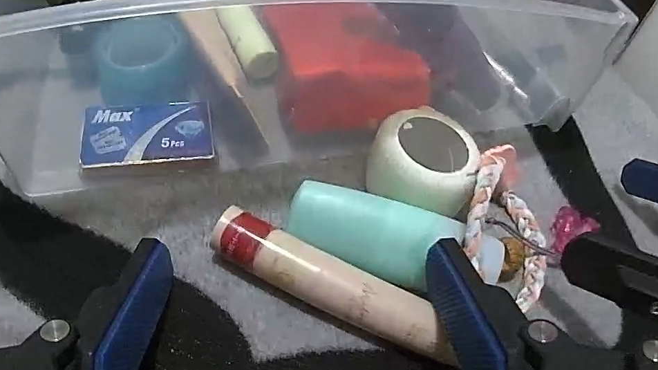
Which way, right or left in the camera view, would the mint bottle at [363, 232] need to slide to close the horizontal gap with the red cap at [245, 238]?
Left

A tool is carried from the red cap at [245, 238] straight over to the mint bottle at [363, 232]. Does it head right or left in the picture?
Right

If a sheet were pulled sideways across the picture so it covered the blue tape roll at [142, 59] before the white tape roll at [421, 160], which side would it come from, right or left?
Left

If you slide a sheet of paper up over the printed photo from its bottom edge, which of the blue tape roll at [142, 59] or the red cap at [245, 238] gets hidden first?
The red cap

